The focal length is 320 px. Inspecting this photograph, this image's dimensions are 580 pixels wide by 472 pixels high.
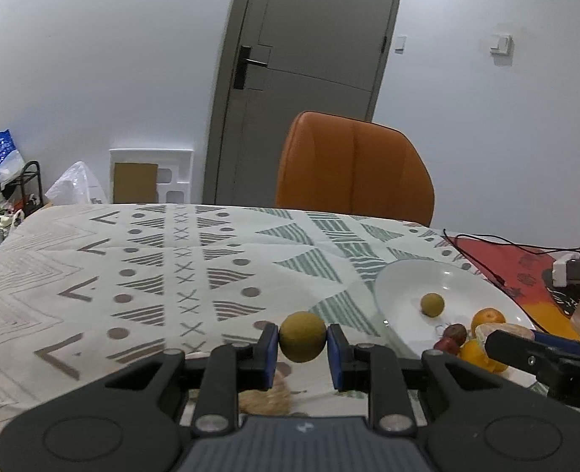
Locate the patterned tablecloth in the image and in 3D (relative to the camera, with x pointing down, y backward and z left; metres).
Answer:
[148,279], at (0.041, -0.288, 0.142)

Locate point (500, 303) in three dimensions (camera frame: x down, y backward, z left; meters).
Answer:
(0.078, -0.310, -0.255)

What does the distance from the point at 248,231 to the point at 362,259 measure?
0.509 feet

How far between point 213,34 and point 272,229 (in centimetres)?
135.7

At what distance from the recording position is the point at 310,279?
1.111 feet

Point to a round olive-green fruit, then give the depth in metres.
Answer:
(302, 341), 0.134 metres

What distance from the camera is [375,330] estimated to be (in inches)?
11.11

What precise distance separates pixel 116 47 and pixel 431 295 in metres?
1.681

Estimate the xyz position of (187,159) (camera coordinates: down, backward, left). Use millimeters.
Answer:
(-401, -1540, 534)

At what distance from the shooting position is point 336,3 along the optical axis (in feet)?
4.365

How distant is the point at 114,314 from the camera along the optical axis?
0.233 m

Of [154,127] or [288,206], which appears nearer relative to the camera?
[288,206]

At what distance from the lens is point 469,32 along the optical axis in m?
0.922

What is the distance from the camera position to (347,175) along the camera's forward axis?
2.590 ft

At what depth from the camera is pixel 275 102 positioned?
153.4cm

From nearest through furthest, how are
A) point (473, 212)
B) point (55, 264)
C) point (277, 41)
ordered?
1. point (55, 264)
2. point (473, 212)
3. point (277, 41)

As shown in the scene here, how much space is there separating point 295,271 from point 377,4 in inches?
69.35

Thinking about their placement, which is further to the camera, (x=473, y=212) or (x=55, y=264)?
(x=473, y=212)

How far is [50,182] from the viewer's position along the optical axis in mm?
1364
